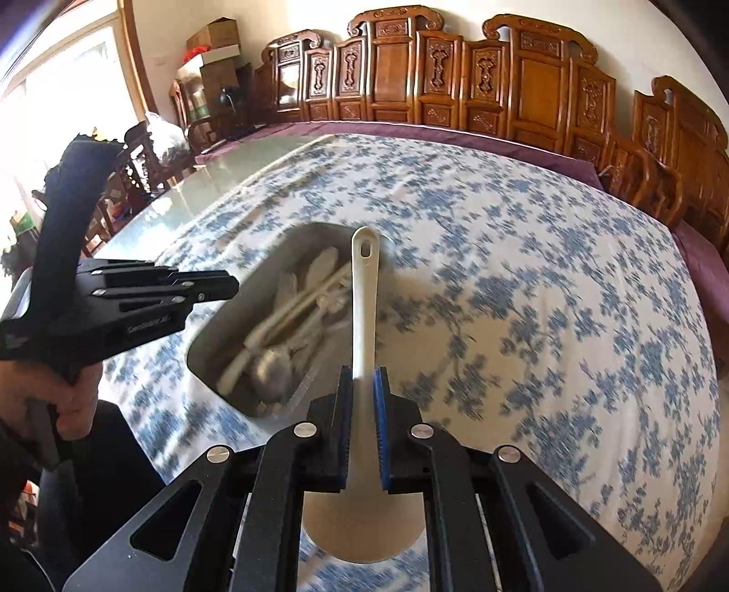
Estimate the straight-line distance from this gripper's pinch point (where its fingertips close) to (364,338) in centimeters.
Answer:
2.3

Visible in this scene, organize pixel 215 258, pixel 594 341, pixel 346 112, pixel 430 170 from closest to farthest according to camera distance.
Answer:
pixel 594 341 → pixel 215 258 → pixel 430 170 → pixel 346 112

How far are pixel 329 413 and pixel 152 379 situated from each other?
0.964ft

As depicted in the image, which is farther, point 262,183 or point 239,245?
point 262,183

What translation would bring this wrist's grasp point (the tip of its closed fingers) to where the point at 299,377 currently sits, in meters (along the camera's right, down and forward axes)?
(-0.059, 0.027, 0.115)

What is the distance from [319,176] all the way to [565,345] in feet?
1.672

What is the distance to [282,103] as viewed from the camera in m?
1.421

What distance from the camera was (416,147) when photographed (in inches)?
22.93

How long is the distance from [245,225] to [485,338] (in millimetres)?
402

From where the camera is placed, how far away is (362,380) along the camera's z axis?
122 mm

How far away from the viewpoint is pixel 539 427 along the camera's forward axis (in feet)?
0.610

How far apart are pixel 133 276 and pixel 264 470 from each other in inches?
6.98

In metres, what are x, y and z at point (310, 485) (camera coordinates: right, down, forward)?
(-0.015, 0.049, 0.066)

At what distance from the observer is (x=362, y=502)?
0.309 ft

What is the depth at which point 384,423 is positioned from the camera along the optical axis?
8.6cm

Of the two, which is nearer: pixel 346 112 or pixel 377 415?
pixel 377 415

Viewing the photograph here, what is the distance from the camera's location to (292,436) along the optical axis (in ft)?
0.247

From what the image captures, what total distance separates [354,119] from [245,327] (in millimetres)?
1435

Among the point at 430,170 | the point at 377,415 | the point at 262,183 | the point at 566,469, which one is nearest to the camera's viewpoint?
the point at 377,415

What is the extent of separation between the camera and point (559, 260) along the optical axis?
0.995 ft

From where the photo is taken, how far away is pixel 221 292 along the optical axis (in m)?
0.185

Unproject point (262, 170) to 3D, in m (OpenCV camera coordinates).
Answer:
(-0.246, -0.336, 0.596)

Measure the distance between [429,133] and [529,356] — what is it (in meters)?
1.078

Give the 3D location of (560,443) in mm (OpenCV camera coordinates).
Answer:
(166, 115, 172)

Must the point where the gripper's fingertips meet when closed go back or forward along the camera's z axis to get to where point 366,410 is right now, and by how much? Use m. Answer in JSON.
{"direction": "back", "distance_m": 0.018}

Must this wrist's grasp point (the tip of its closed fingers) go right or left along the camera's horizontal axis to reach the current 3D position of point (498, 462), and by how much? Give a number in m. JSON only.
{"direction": "right", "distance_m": 0.036}

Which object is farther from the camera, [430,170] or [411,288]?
[430,170]
